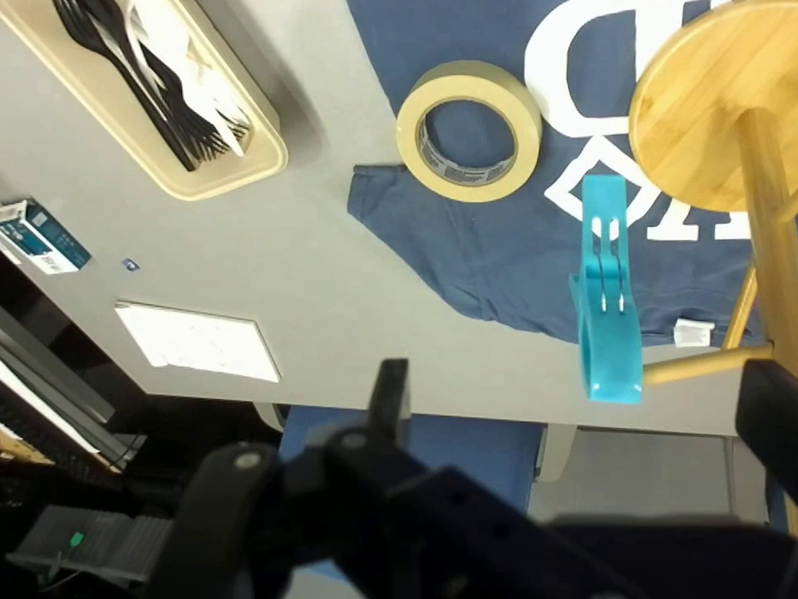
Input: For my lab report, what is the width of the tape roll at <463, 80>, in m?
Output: 0.114 metres.
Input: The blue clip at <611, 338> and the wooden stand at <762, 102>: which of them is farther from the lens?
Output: The wooden stand.
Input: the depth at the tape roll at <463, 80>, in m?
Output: 0.438 metres.
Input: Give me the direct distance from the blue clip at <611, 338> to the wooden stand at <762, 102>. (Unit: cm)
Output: 24.1 centimetres.
